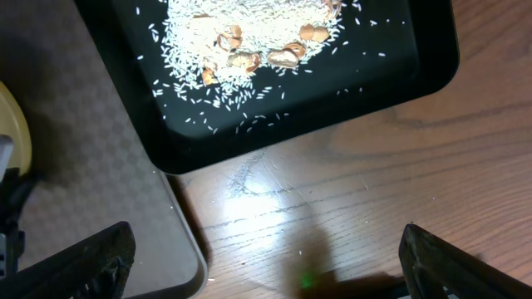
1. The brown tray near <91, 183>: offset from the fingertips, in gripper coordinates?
The gripper should go 19.0 centimeters left, 8.6 centimeters down and 17.9 centimeters forward.
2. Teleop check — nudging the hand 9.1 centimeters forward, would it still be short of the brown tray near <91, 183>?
yep
